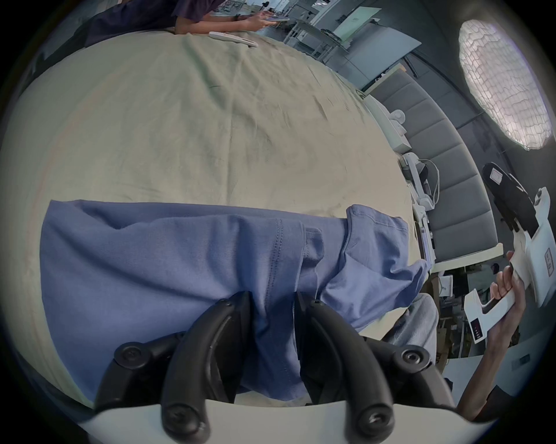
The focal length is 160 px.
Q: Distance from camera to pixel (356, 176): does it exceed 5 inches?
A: yep
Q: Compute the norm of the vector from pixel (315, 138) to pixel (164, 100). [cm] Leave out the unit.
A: 22.2
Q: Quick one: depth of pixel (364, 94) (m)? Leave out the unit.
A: 0.781
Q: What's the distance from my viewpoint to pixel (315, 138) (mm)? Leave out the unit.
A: 238
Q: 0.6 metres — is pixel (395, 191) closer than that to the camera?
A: yep
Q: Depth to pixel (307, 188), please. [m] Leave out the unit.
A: 0.190
